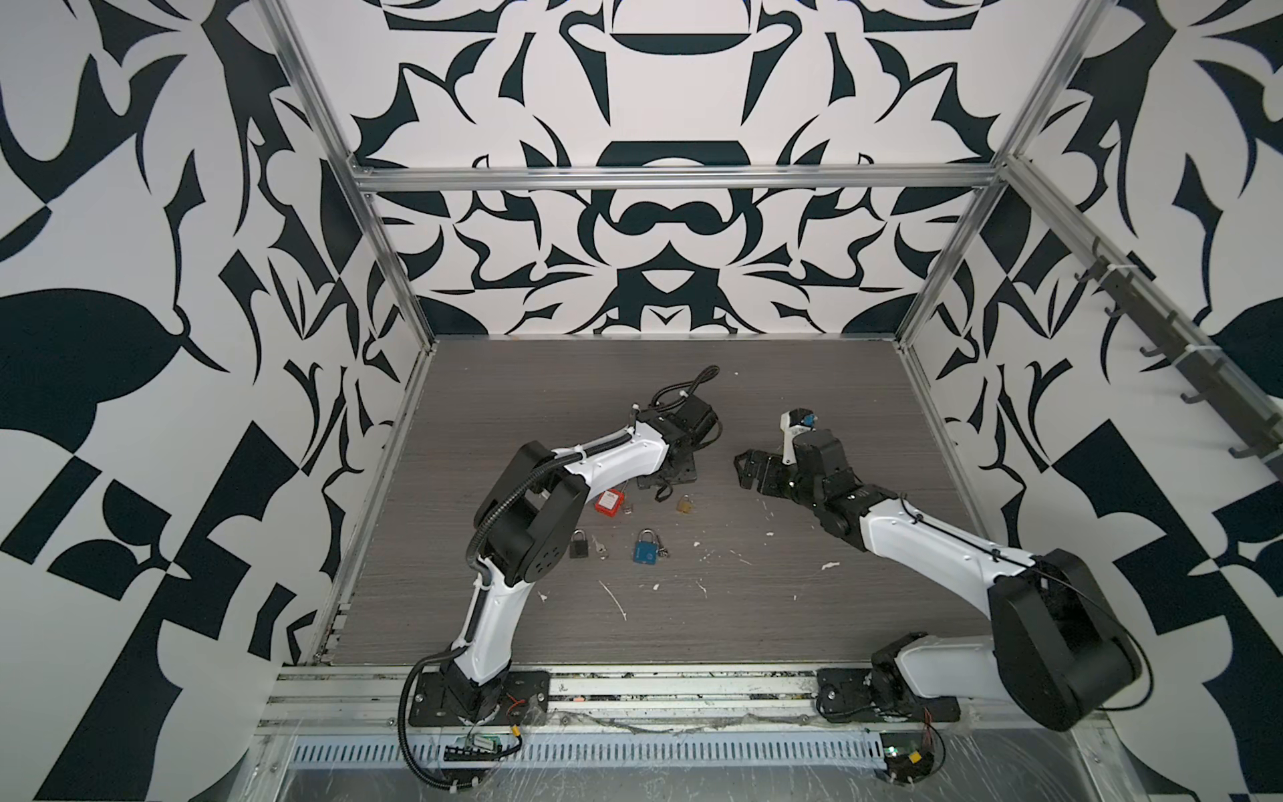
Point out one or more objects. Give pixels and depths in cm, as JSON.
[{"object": "blue padlock", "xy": [646, 549], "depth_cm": 90.5}, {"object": "white slotted cable duct", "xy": [852, 748], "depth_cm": 72.1}]
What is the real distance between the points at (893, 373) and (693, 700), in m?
0.86
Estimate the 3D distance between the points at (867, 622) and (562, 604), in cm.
50.3
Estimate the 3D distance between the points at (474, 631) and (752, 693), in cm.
43.9
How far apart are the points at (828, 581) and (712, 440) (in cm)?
32.8
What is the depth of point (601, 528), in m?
0.94
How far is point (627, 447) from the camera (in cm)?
63.6
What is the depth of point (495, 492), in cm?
55.5
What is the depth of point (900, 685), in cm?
65.7
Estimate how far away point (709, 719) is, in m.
0.75
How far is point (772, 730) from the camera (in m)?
0.73
